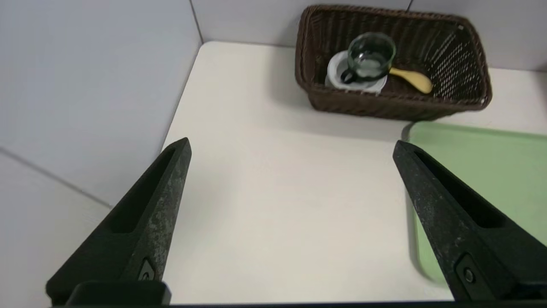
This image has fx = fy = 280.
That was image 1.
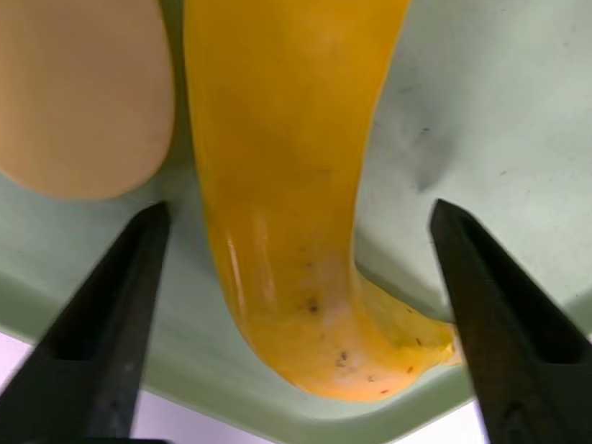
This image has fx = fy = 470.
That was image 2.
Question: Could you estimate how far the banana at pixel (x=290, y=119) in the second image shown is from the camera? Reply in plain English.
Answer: I'd estimate 73 millimeters.

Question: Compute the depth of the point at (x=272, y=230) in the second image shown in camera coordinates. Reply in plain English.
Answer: That's 85 millimeters.

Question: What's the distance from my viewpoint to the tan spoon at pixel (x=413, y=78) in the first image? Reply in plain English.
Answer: It's about 522 millimeters away.

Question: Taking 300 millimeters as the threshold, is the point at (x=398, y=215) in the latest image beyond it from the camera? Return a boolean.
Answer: false

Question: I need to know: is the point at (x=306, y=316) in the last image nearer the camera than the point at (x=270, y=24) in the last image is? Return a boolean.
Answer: false

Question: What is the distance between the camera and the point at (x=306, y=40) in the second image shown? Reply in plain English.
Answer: That's 65 millimeters.

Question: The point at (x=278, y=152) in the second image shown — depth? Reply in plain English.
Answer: Somewhere near 76 millimeters.

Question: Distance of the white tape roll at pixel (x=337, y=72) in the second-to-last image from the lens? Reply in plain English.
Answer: It's about 492 millimeters away.

